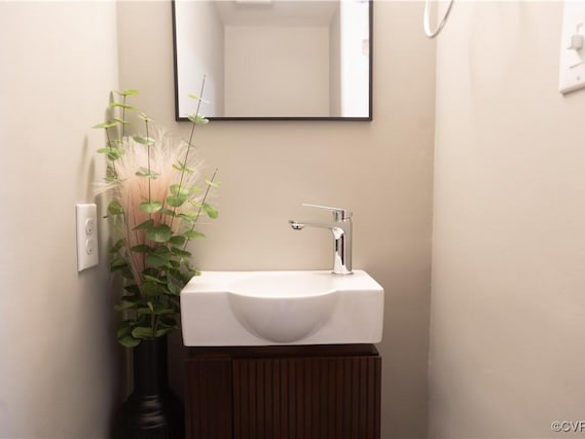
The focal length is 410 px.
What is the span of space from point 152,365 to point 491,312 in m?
0.91

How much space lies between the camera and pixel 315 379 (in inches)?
41.3

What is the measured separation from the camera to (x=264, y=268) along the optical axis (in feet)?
4.43

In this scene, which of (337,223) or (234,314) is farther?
(337,223)

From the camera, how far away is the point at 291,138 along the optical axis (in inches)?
52.2

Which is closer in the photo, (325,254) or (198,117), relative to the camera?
(198,117)

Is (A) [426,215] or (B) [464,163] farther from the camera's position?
(A) [426,215]

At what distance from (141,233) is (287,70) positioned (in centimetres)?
69

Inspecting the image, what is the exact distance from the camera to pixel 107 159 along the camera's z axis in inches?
47.3

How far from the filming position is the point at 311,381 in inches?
41.3

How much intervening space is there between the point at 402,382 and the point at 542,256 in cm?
78

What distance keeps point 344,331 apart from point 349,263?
0.27 metres

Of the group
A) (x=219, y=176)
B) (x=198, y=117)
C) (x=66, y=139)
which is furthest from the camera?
(x=219, y=176)

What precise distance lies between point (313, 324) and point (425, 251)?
551mm

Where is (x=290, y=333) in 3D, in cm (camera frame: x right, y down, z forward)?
(-1, 28, 101)

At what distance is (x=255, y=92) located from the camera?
132cm

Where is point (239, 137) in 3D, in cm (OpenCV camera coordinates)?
(-17, -27, 132)

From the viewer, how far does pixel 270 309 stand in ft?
3.20

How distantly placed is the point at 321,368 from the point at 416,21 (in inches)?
43.8

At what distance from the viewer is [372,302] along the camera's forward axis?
3.37 ft

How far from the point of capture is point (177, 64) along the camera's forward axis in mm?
1299

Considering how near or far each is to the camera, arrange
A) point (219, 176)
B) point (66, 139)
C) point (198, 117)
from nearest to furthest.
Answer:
point (66, 139) < point (198, 117) < point (219, 176)

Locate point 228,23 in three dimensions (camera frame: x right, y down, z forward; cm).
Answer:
(-21, -64, 132)
